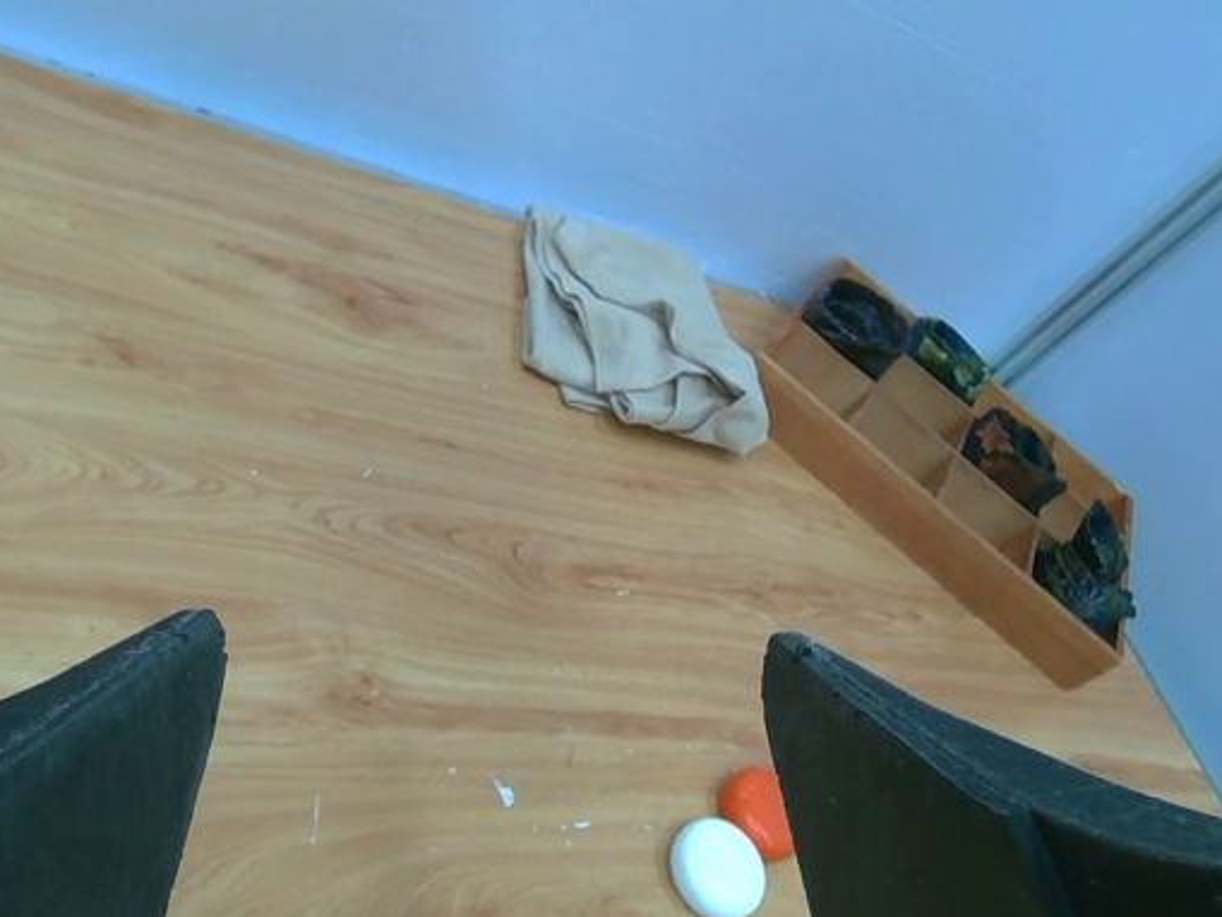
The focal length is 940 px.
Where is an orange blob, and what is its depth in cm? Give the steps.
Position in the image: (750, 795)
Opposite edges: (743, 772), (765, 858)
Span in pixels = sqrt((765 - 743)^2 + (858 - 772)^2) = 89 px
Real span: about 4.3 cm
Distance from the camera = focal length * real span / span in pixels = 940 * 4.3 / 89 = 45.4 cm
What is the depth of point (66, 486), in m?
0.437
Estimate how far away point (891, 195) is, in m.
0.830
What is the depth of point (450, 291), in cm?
65.8
